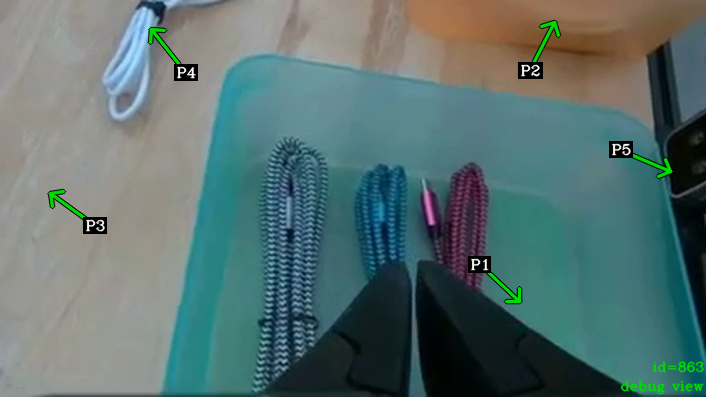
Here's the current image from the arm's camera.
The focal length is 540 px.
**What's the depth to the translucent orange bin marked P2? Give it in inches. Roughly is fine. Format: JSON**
{"answer_in": 12}

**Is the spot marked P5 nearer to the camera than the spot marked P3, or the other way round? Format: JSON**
{"answer": "spot marked P3"}

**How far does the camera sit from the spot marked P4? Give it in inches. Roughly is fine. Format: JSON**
{"answer_in": 11}

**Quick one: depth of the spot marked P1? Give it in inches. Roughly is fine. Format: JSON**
{"answer_in": 10}

